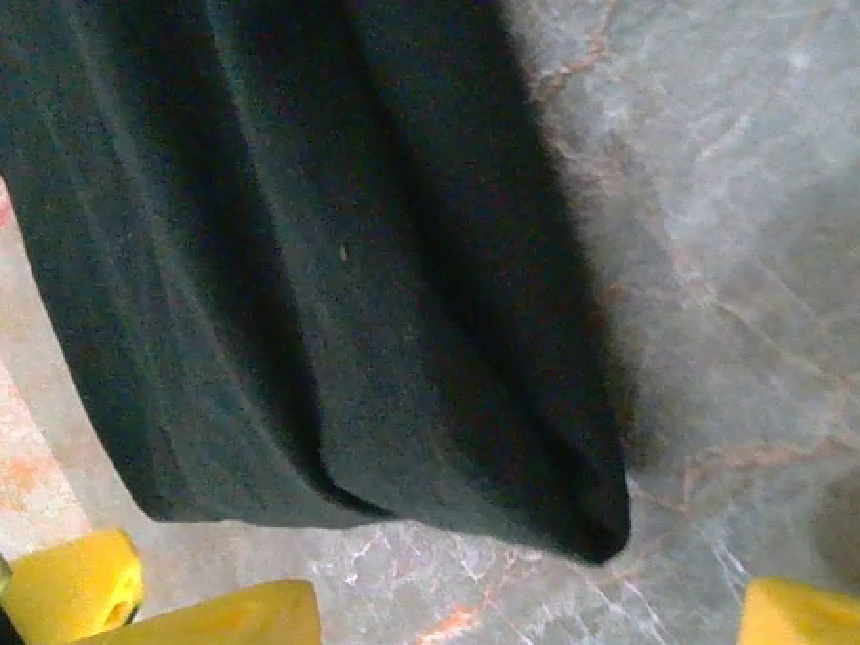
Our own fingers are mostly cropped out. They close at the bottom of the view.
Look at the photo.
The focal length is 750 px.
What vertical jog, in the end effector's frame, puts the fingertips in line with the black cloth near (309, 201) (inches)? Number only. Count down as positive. -1.8
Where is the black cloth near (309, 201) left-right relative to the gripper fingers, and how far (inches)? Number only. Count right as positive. -1.2
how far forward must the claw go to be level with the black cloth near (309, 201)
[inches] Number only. 1.2
